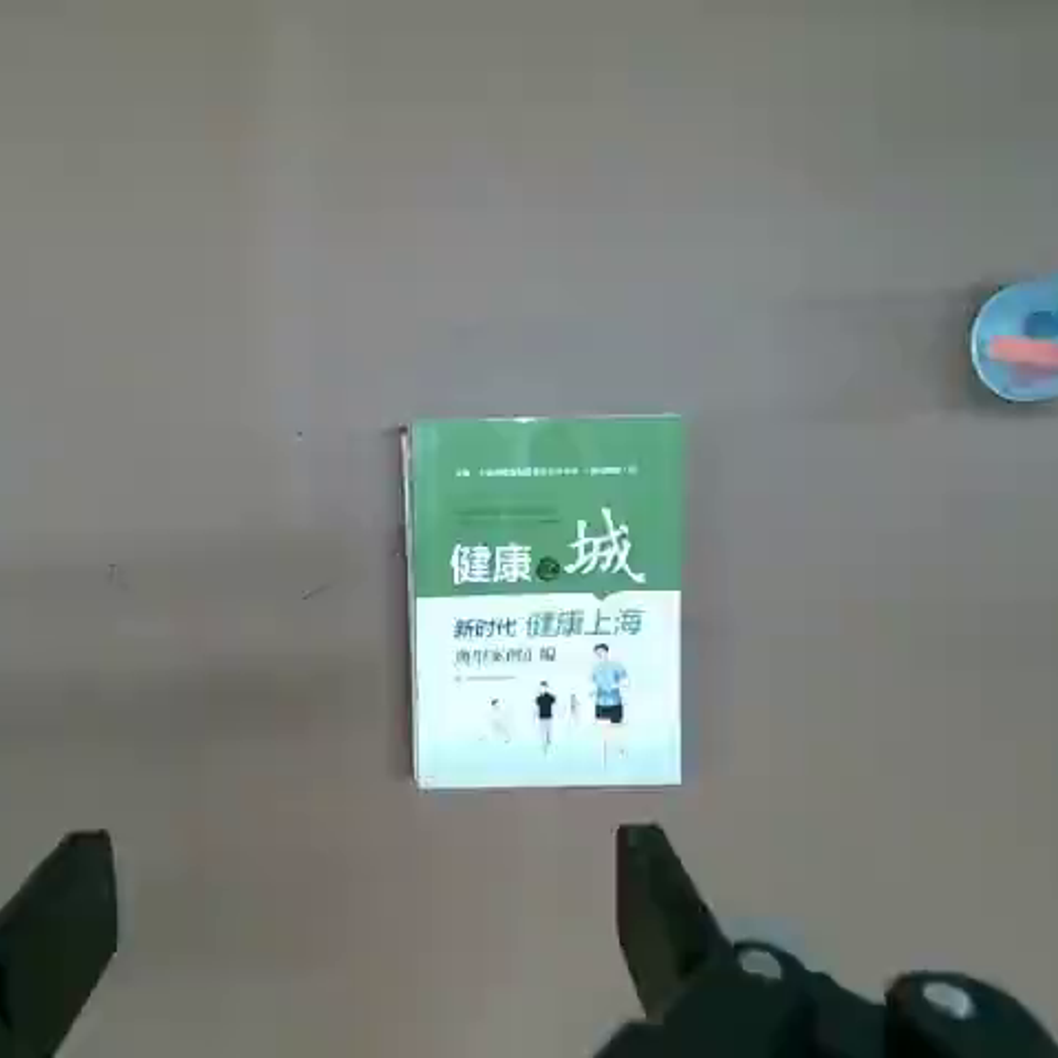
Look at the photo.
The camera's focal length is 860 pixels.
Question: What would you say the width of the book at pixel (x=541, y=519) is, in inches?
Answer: Approximately 6.9 in.

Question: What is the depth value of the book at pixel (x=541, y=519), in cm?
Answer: I'd say 54.6 cm.

